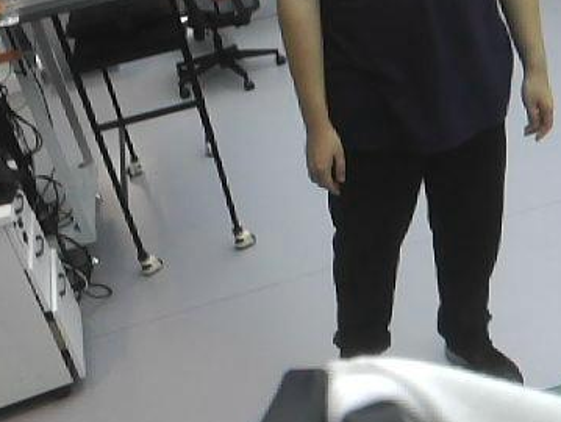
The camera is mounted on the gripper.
**Estimate the true distance between pixel (363, 324) and pixel (233, 238).
A) 6 ft
B) 4 ft**
B) 4 ft

**Which of the two, pixel (233, 264) or pixel (343, 83), is further from the camera?
A) pixel (343, 83)
B) pixel (233, 264)**
B) pixel (233, 264)

**Please report the distance between the lens and pixel (519, 258).
A) 8 ft
B) 12 ft**
A) 8 ft

**What's the spatial distance between pixel (343, 83) and pixel (96, 236)?
A) 11 ft
B) 6 ft**
B) 6 ft

**I want to know how far pixel (388, 205) is from the camera.
A) 5 ft
B) 8 ft**
A) 5 ft

